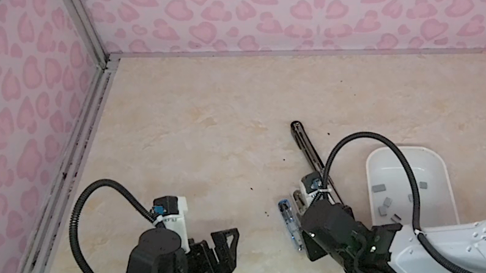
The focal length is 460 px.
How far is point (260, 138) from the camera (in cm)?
106.2
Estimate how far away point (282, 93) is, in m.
1.150
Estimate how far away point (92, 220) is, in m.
0.945
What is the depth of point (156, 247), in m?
0.608
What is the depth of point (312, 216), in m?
0.700
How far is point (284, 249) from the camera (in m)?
0.895
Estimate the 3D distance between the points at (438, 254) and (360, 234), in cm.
16.7
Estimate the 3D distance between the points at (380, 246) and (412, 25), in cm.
70.8
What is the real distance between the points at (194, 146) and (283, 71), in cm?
30.5
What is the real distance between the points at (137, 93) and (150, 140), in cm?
16.5
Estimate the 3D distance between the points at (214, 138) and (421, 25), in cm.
61.4
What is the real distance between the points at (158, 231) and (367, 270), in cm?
30.2
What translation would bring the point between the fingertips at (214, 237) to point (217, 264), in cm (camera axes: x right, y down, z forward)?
2.2, 1.4, -9.0
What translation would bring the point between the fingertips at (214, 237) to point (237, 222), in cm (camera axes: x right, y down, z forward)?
2.6, 0.7, 12.1
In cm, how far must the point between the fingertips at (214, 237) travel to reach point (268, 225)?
14.6
